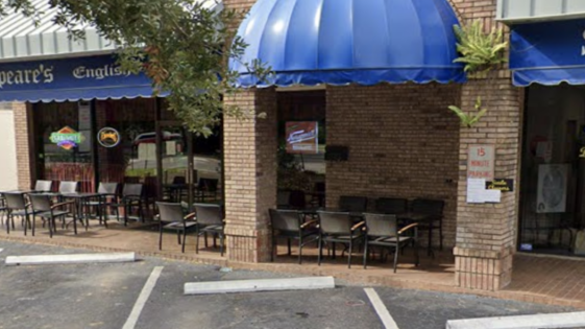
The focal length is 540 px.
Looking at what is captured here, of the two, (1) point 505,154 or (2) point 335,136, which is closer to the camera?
(1) point 505,154

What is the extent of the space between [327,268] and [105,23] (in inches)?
192

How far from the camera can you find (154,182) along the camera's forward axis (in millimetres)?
12470

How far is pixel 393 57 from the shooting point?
6.28m

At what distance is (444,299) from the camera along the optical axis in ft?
22.4

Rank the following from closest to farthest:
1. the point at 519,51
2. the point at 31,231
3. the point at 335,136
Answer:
the point at 519,51 < the point at 335,136 < the point at 31,231

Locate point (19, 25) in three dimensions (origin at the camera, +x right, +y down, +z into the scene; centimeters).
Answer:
(-501, -257, 1013)

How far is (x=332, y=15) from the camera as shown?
6544 mm

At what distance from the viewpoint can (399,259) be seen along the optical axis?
857cm

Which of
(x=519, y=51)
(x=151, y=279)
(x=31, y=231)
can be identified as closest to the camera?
(x=519, y=51)

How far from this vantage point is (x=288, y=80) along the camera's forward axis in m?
6.78

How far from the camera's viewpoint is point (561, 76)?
19.9 ft

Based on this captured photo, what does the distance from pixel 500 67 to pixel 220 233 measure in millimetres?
5222

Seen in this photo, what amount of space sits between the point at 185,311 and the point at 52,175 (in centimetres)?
877

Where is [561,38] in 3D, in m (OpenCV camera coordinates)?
(3.11, -1.46, 6.02)

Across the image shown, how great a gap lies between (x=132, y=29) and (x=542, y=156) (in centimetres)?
685

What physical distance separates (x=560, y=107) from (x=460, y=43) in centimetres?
294

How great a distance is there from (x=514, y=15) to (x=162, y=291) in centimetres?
570

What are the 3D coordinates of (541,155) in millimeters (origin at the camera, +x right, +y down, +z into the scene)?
(4059, -155, 8604)

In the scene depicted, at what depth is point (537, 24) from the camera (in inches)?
241

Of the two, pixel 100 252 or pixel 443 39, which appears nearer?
pixel 443 39

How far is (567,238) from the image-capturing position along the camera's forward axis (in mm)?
8620
